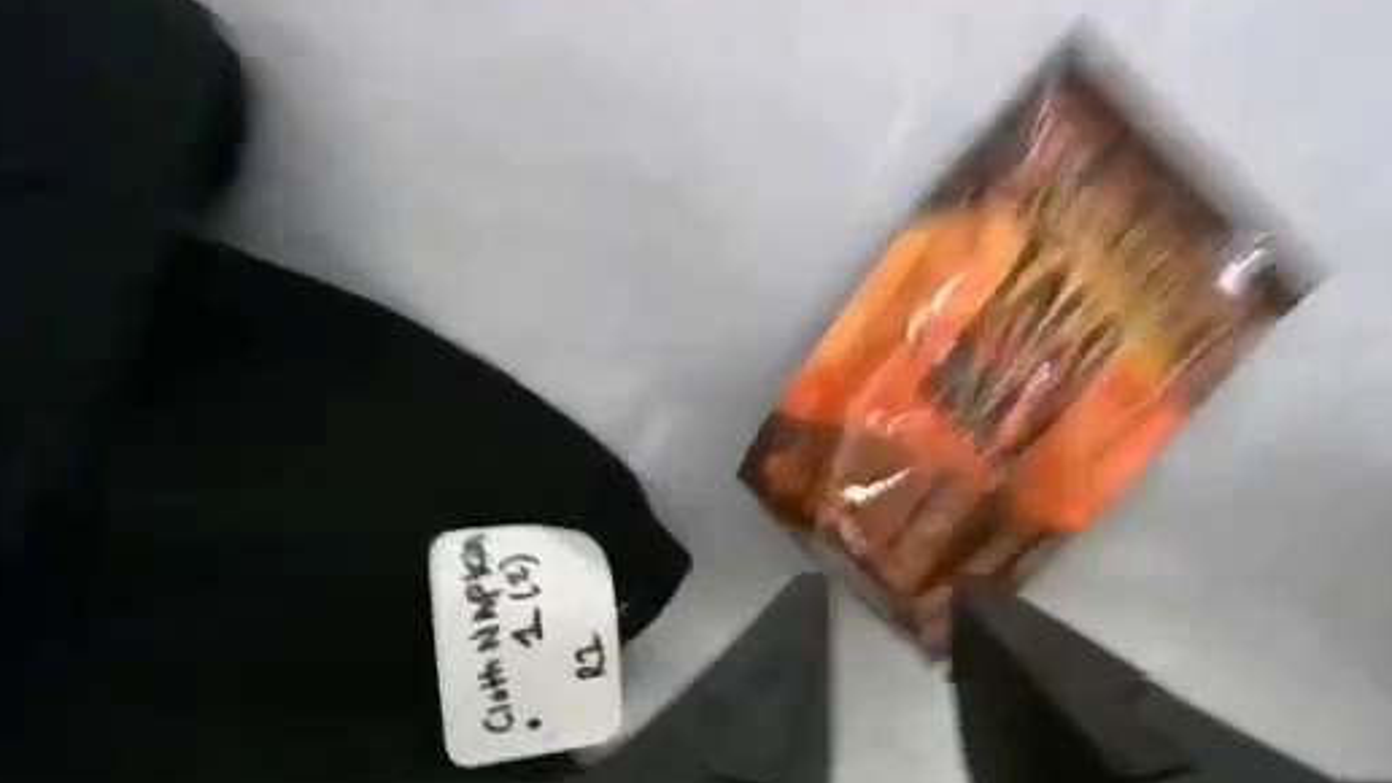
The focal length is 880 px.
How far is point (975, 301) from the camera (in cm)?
19.3
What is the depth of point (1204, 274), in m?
0.205
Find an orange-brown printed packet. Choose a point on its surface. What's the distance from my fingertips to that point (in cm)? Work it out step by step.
Where the fingertips would meet: at (902, 608), depth ≈ 10.9 cm
Orange-brown printed packet: at (1075, 290), depth ≈ 20.0 cm
Ahead = object depth - fingertip depth = 20.0 - 10.9 = 9.1 cm
Right of the fingertips ≈ 4.8 cm
Down from the fingertips ≈ -5.7 cm
Total distance = sqrt(ahead^2 + right^2 + down^2) = sqrt(9.1^2 + 4.8^2 + (-5.7)^2) = 11.8 cm
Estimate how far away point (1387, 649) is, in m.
0.222
